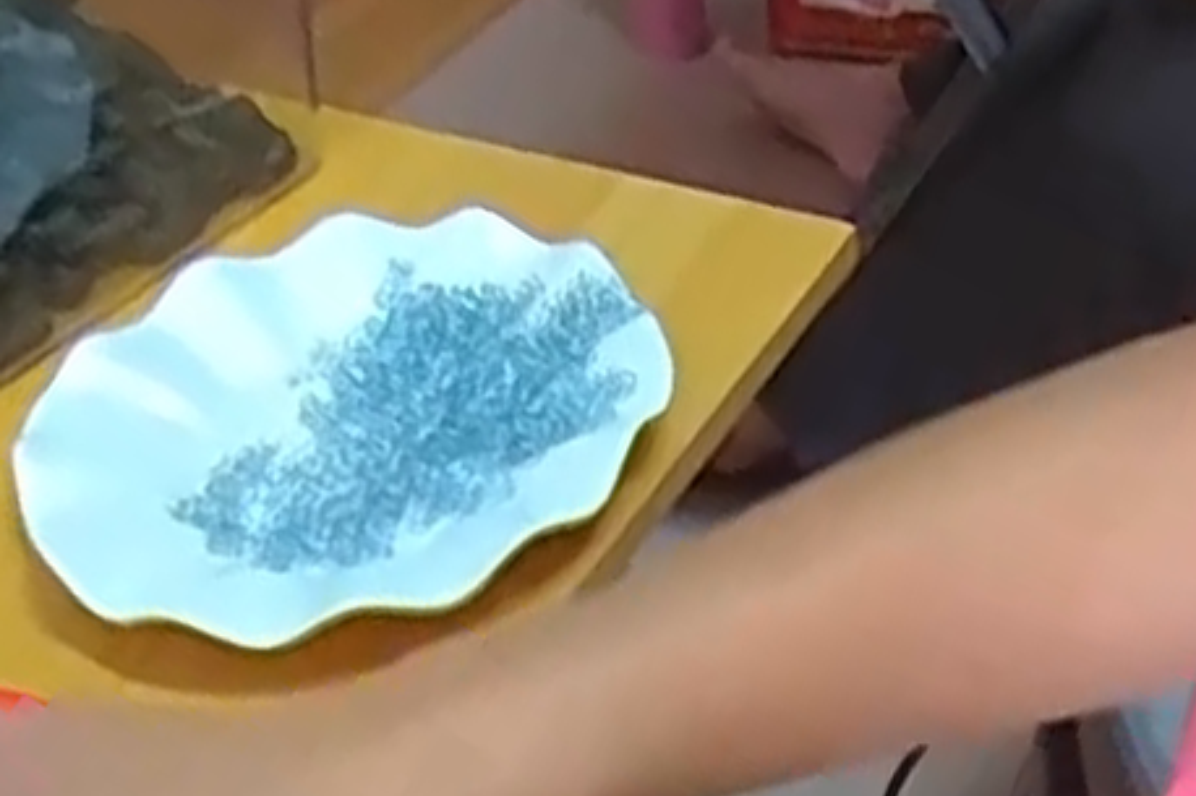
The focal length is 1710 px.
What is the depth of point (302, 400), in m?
0.52
